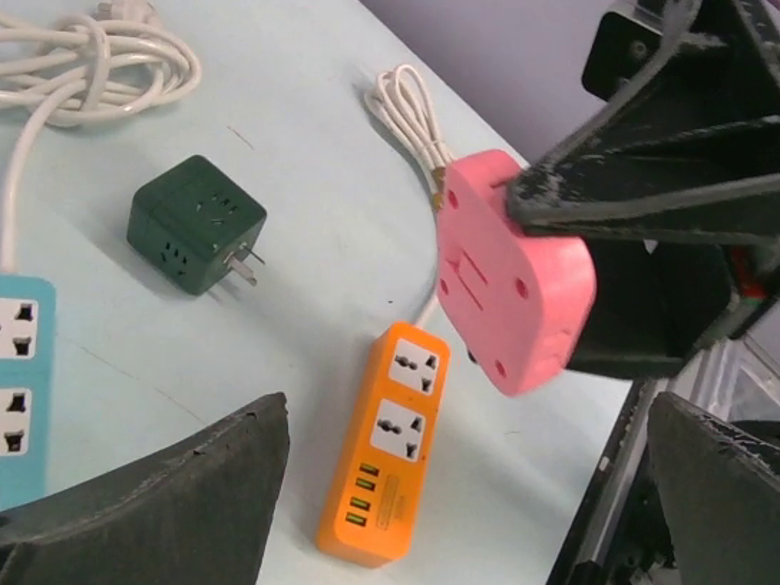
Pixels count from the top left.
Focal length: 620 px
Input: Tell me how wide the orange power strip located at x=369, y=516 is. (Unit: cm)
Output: Width-wise, the orange power strip located at x=369, y=516 comes in at 5.4cm.
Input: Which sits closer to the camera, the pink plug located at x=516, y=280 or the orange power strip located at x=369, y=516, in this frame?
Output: Of the two, the pink plug located at x=516, y=280 and the orange power strip located at x=369, y=516, the one nearest the camera is the pink plug.
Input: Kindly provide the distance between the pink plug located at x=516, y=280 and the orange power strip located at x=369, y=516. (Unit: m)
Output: Measured point to point, the pink plug located at x=516, y=280 and the orange power strip located at x=369, y=516 are 0.249m apart.
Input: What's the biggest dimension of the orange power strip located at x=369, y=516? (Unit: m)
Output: Measured along its longest side, the orange power strip located at x=369, y=516 is about 0.161m.
